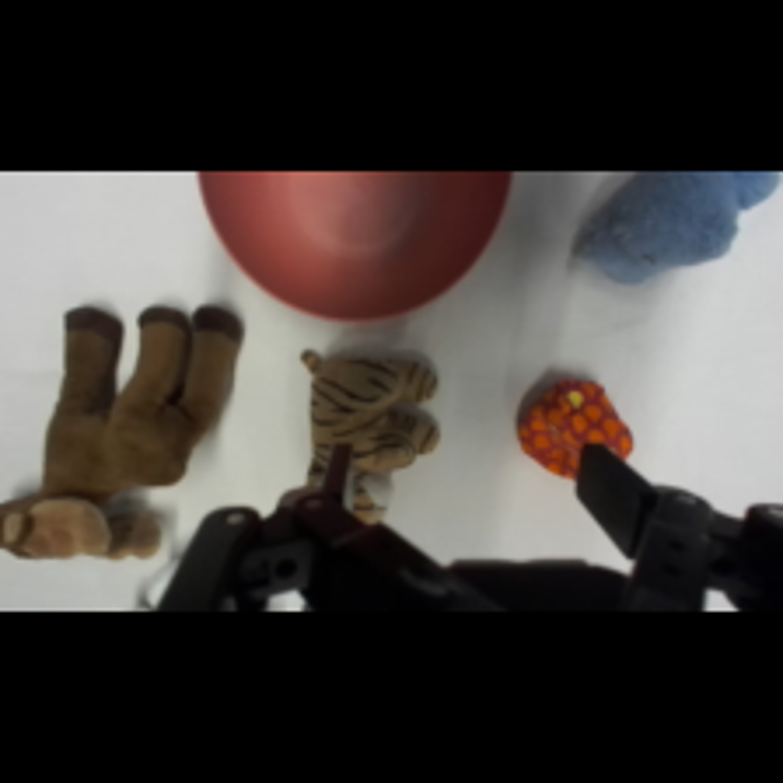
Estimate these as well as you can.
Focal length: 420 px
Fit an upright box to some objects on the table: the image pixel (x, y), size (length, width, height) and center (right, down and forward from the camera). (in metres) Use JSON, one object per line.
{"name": "striped tiger plush toy", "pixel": [368, 407], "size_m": [0.117, 0.090, 0.077], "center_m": [-0.012, 0.033, 0.298]}

